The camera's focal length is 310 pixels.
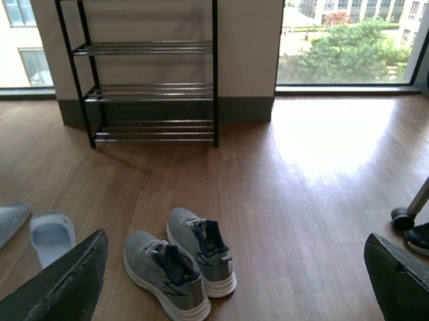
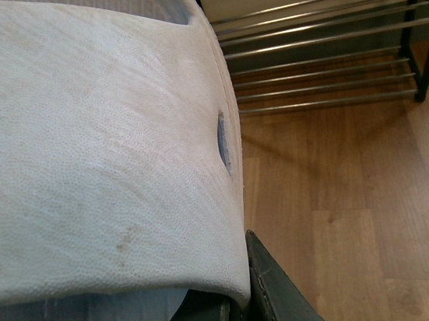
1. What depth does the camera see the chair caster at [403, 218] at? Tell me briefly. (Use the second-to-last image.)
Looks like 32.5 inches.
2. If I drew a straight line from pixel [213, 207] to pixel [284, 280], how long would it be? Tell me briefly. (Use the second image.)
It's about 1.0 inches.
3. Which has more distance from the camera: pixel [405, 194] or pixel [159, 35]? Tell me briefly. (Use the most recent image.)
It's pixel [405, 194].
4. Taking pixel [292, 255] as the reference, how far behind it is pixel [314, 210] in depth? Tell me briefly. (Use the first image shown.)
It's 5.5 inches deeper.
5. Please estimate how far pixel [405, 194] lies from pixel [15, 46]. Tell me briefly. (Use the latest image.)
Roughly 23.6 inches.
